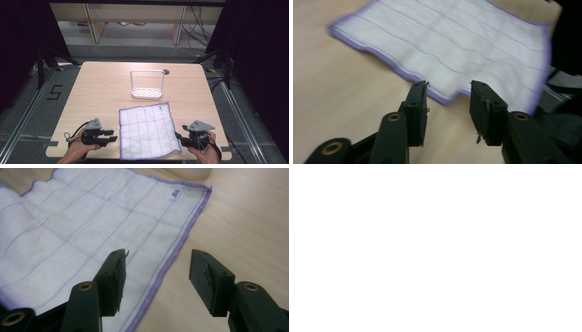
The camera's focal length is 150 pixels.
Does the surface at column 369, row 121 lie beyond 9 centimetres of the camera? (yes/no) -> Yes.
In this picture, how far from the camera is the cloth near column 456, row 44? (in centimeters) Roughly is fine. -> 21 centimetres.
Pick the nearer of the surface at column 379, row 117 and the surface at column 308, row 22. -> The surface at column 379, row 117.
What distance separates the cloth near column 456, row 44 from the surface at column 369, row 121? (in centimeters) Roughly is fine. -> 15 centimetres.
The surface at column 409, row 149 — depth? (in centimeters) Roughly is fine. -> 12 centimetres.
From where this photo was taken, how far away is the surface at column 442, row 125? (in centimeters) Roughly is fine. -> 14 centimetres.
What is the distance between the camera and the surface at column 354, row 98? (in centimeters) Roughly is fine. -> 13 centimetres.
